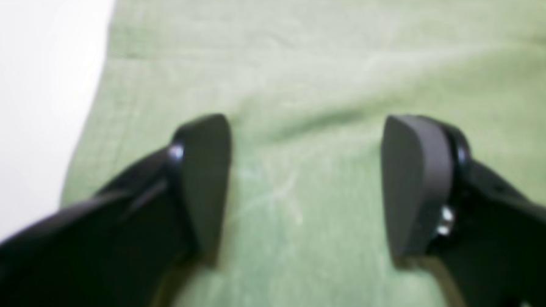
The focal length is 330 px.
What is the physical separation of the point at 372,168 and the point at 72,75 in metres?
0.116

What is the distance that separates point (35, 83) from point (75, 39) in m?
0.022

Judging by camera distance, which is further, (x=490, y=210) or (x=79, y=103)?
(x=79, y=103)

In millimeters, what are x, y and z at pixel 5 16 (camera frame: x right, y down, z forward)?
(-104, -53, 140)

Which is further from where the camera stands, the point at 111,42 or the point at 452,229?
the point at 111,42

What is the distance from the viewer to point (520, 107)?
0.113 metres

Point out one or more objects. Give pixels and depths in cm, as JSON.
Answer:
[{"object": "table", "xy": [4, 56], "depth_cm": 13.5}]

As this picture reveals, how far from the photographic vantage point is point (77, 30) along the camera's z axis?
0.454 ft

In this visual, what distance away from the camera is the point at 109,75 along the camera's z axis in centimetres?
13.1

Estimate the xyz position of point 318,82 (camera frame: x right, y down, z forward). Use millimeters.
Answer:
(16, -25, 118)

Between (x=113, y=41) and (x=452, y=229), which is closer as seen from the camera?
(x=452, y=229)

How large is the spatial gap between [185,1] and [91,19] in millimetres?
37

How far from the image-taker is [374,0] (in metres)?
0.135

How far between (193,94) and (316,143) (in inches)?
1.87

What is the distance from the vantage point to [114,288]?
0.070m

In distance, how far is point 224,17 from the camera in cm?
13.8

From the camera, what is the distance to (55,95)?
0.130m

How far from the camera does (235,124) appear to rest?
118 mm
